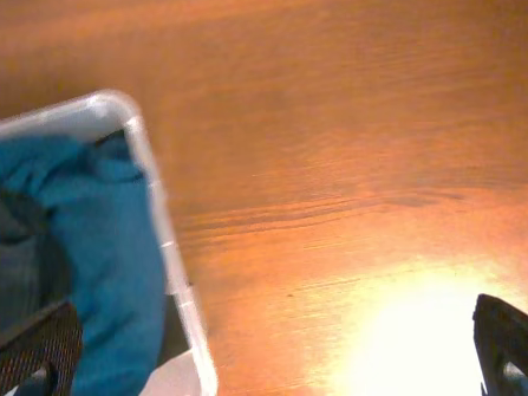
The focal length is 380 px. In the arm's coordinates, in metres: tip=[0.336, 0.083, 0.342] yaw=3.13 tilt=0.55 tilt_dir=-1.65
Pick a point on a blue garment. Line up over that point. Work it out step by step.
Blue garment: pixel (83, 179)
Where the gripper would land: (250, 248)
Gap right in the picture ~ -0.136 m
Gap up in the picture ~ 0.060 m
Picture right, in the arm's axes = (cos(yaw), sin(yaw)) = (cos(3.13), sin(3.13)) = (-1.000, 0.012)
Picture up, in the arm's axes = (-sin(yaw), cos(yaw)) = (-0.012, -1.000)
Move = gap right * picture right + gap up * picture up = -0.136 * (-1.000, 0.012) + 0.060 * (-0.012, -1.000) = (0.135, -0.062) m
Goal = tip + move = (0.336, 0.083) + (0.135, -0.062) = (0.471, 0.021) m
Length of the move = sqrt(0.135**2 + (-0.062)**2) = 0.149 m
Lined up already (within 0.02 m)? 0.149 >= 0.02, so no
